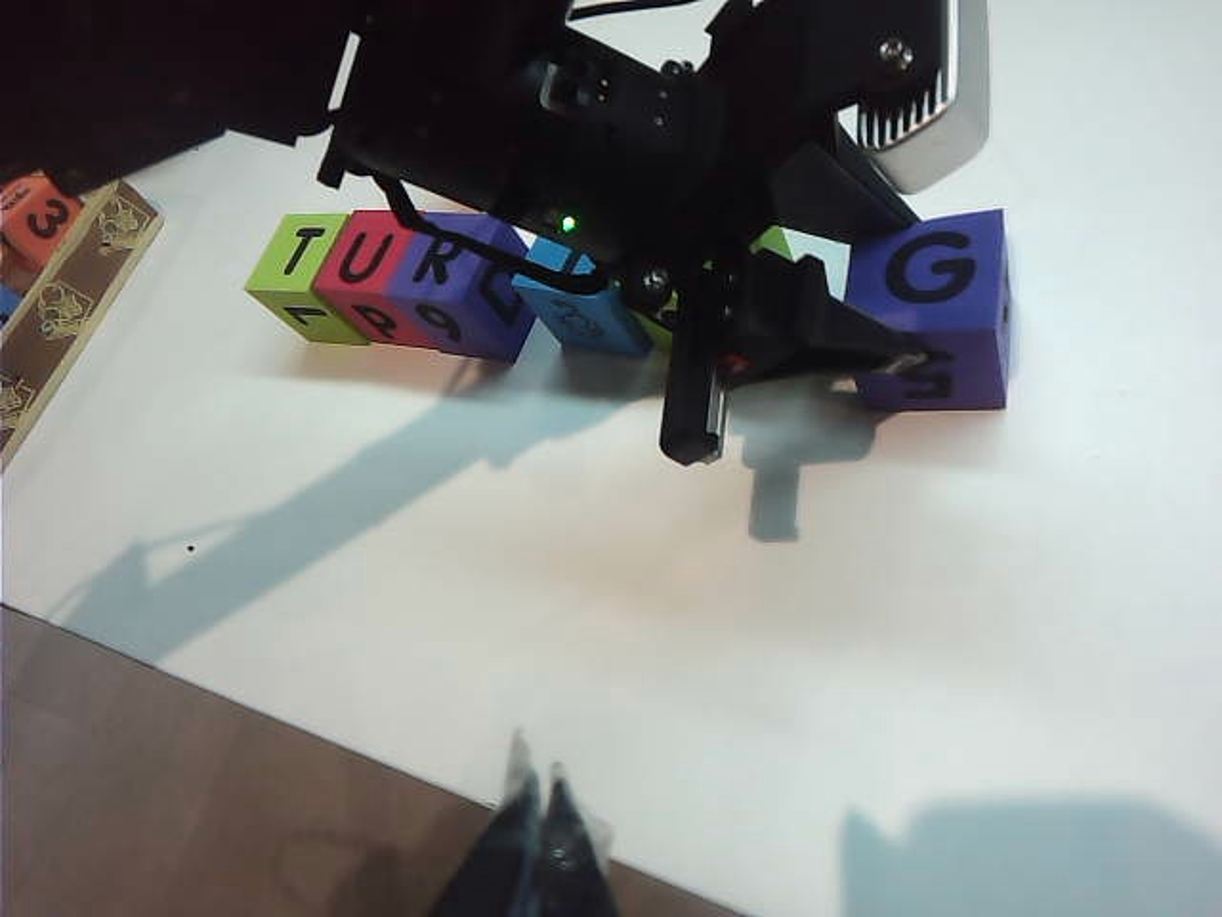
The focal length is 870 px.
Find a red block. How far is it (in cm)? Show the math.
Position in the image: (367, 256)
Edges: (356, 213), (378, 341)
Size in the image = sqrt((378 - 356)**2 + (341 - 213)**2) = 130 px
Actual size ~ 6.7 cm
Depth = focal length * actual size / size in the image = 870 * 6.7 / 130 = 44.8 cm
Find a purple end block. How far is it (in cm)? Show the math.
Position in the image: (936, 277)
Edges: (926, 222), (930, 407)
Size in the image = sqrt((930 - 926)**2 + (407 - 222)**2) = 185 px
Actual size ~ 6.7 cm
Depth = focal length * actual size / size in the image = 870 * 6.7 / 185 = 31.5 cm
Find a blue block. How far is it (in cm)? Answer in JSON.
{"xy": [592, 323], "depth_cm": 38.4}
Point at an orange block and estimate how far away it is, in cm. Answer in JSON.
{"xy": [35, 214], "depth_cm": 63.5}
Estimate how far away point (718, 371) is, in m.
0.252
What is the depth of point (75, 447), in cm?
55.7
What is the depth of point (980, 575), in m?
0.295
